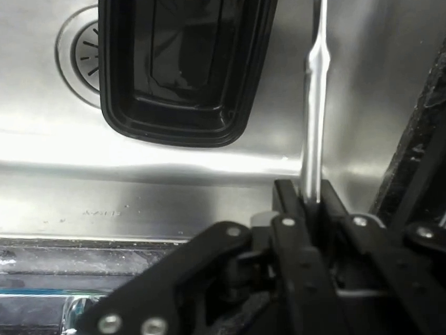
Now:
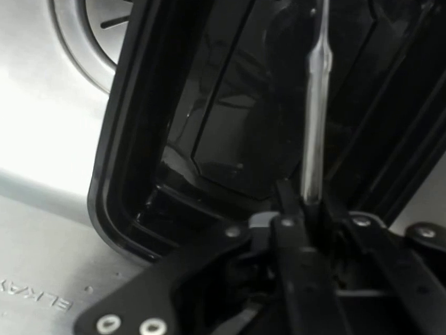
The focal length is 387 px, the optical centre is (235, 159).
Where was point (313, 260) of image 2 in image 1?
on the gripper
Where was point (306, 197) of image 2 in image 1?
on the gripper
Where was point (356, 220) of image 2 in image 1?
on the gripper
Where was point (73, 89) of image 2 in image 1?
[83, 111]
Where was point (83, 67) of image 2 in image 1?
[84, 98]
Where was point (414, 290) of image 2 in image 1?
on the gripper
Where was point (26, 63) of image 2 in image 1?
[54, 105]
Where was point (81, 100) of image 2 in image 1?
[88, 115]
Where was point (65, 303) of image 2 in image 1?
[118, 213]
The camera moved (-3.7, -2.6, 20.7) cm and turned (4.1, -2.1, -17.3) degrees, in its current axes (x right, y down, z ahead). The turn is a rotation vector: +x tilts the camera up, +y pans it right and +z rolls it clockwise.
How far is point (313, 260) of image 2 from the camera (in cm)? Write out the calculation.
In image 1: it moves with the camera, so can't triangulate
Depth ≈ 10.0 cm
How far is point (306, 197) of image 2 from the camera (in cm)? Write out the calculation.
In image 1: it moves with the camera, so can't triangulate
Depth ≈ 15.9 cm
